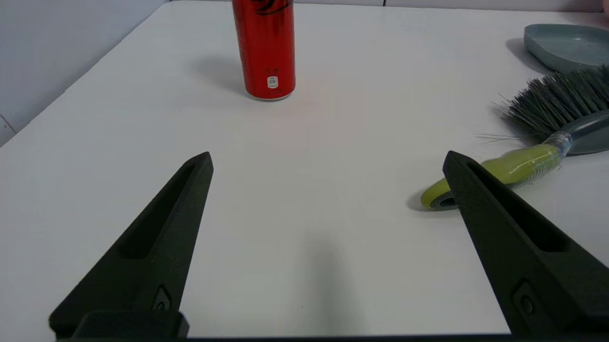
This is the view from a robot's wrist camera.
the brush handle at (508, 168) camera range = 0.225m
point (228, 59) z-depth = 0.410m
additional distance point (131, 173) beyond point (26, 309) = 0.080m
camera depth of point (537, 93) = 0.287m
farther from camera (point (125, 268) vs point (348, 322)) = point (348, 322)
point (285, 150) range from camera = 0.277m
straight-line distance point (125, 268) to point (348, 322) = 0.135m
